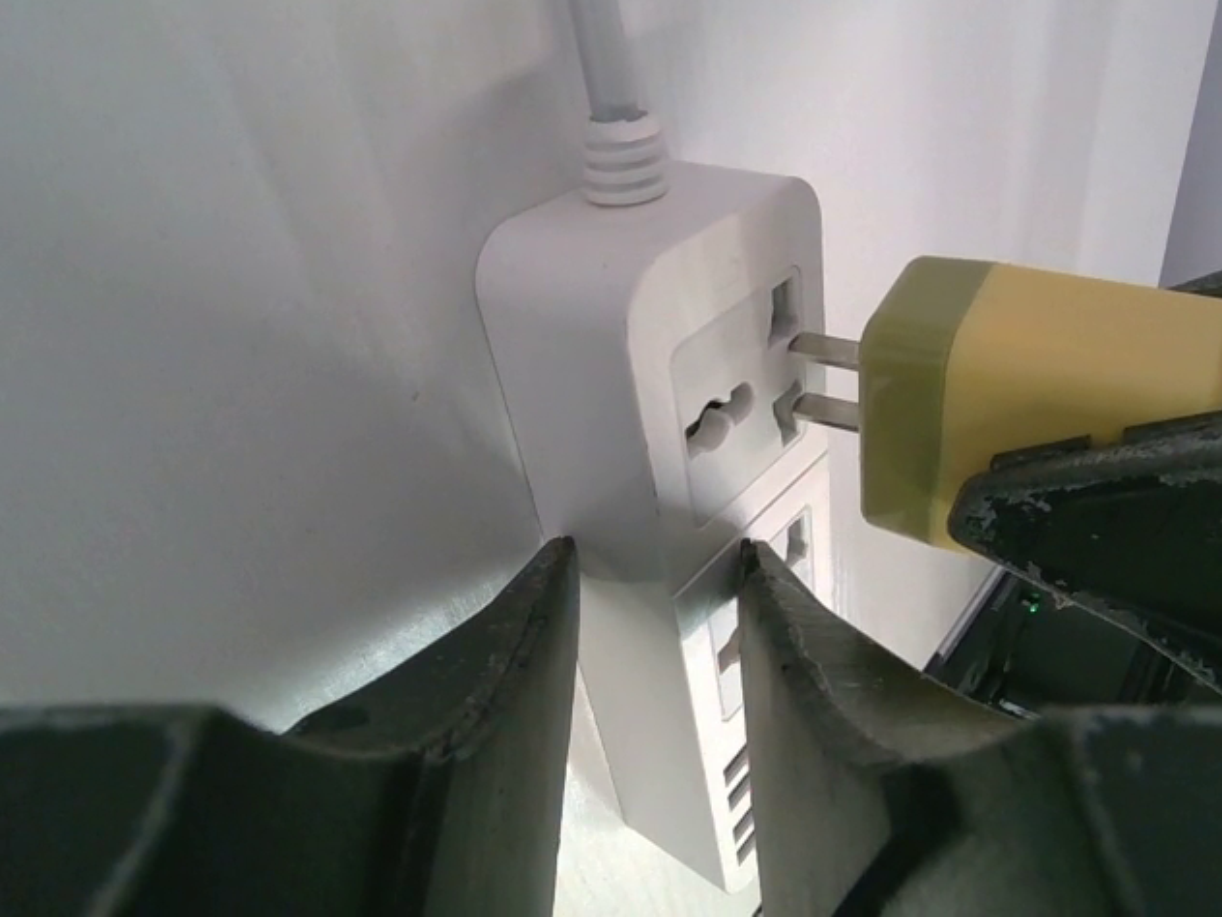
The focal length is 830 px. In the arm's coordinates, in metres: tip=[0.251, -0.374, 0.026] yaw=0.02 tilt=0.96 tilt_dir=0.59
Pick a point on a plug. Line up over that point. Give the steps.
Plug: at (1012, 356)
Going straight down, the gripper lands at: (656, 555)
Error right in the picture: about 0.009 m
Error up in the picture: about 0.045 m
Picture right, in the arm's axes = (cos(yaw), sin(yaw)) = (cos(0.02), sin(0.02)) = (1.000, 0.020)
Picture up, in the arm's axes = (-sin(yaw), cos(yaw)) = (-0.020, 1.000)
Move = error right * picture right + error up * picture up = 0.009 * (1.000, 0.020) + 0.045 * (-0.020, 1.000) = (0.008, 0.045) m
New position = tip + move = (0.251, -0.374) + (0.008, 0.045) = (0.259, -0.329) m
Length of the move = sqrt(0.008^2 + 0.045^2) = 0.046 m
Lined up already (within 0.02 m)? 0.046 >= 0.02, so no
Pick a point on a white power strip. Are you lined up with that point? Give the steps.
White power strip: at (646, 298)
Going straight down, the gripper lands at: (656, 555)
Error right in the picture: about -0.017 m
Error up in the picture: about 0.051 m
Picture right, in the arm's axes = (cos(yaw), sin(yaw)) = (cos(0.02), sin(0.02)) = (1.000, 0.020)
Picture up, in the arm's axes = (-sin(yaw), cos(yaw)) = (-0.020, 1.000)
Move = error right * picture right + error up * picture up = -0.017 * (1.000, 0.020) + 0.051 * (-0.020, 1.000) = (-0.018, 0.051) m
New position = tip + move = (0.251, -0.374) + (-0.018, 0.051) = (0.233, -0.323) m
Length of the move = sqrt((-0.018)^2 + 0.051^2) = 0.054 m
Lined up (within 0.02 m)? 0.054 >= 0.02, so no
